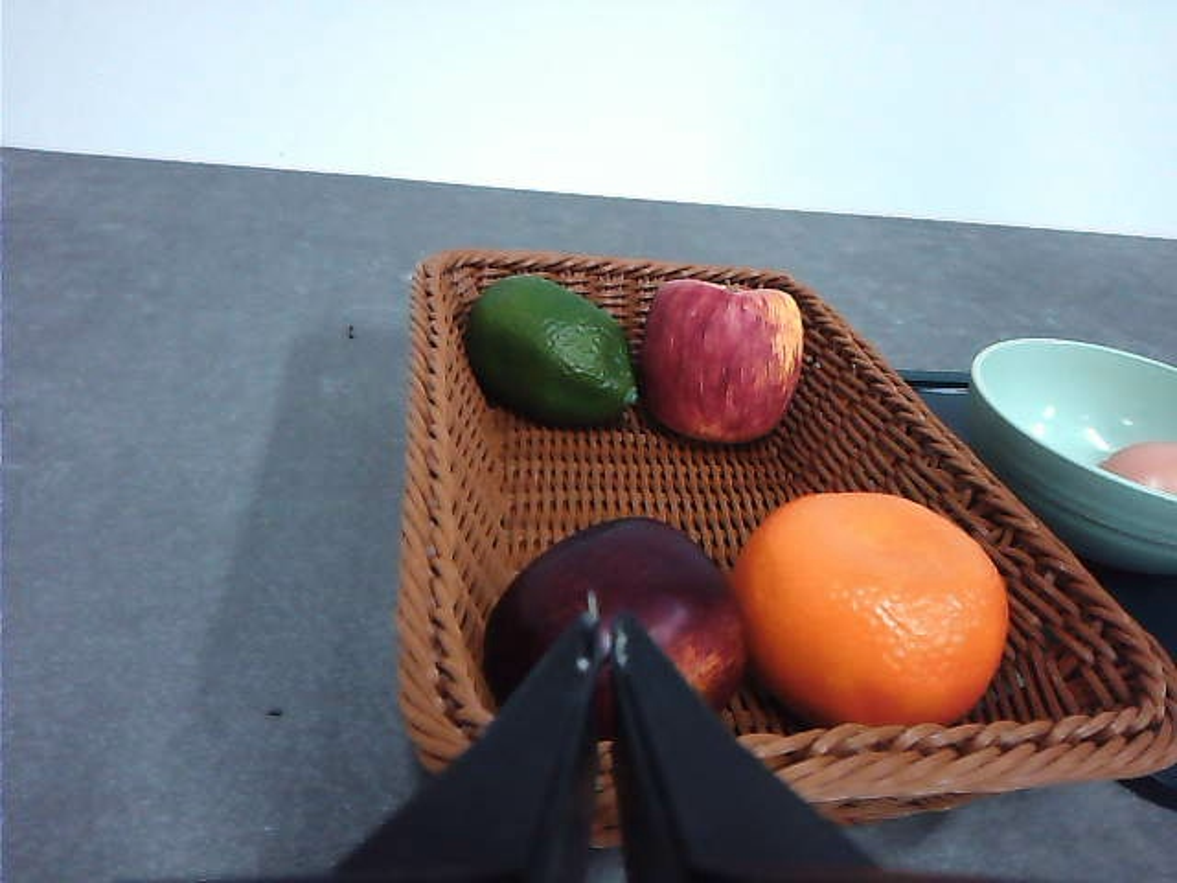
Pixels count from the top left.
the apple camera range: 13.4 inches
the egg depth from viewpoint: 14.4 inches
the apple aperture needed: 2.7 inches
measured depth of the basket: 9.3 inches
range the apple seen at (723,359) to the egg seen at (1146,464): 7.6 inches
